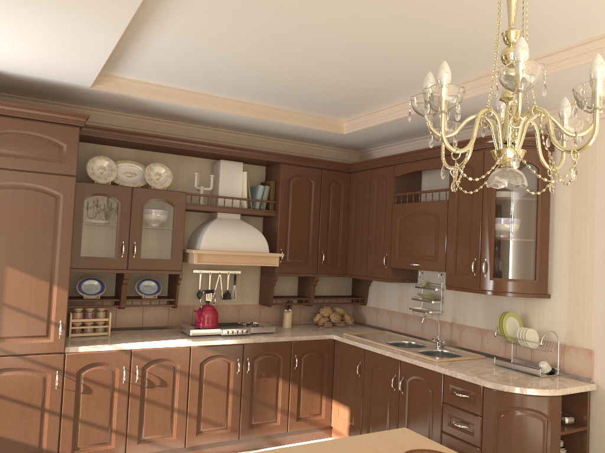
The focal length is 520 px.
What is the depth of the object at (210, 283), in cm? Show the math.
Edges: (210, 272), (208, 301)
Real size ≈ 23.8 cm
Apparent size = √((210 − 208)² + (301 − 272)²) = 29 px
Distance = focal length × real size ÷ apparent size = 520 × 23.8 ÷ 29 = 426.8 cm
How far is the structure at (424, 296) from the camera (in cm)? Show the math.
Edges: (439, 272), (433, 319)
Real size ≈ 37.7 cm
Apparent size = √((439 − 433)² + (319 − 272)²) = 47 px
Distance = focal length × real size ÷ apparent size = 520 × 37.7 ÷ 47 = 417.1 cm
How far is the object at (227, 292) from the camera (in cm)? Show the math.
Edges: (229, 273), (223, 299)
Real size ≈ 22.9 cm
Apparent size = √((229 − 223)² + (299 − 273)²) = 27 px
Distance = focal length × real size ÷ apparent size = 520 × 22.9 ÷ 27 = 441.0 cm
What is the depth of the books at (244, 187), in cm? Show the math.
Edges: (244, 171), (244, 208)
Real size ≈ 30.8 cm
Apparent size = 208 − 171 = 37 px
Distance = focal length × real size ÷ apparent size = 520 × 30.8 ÷ 37 = 432.9 cm
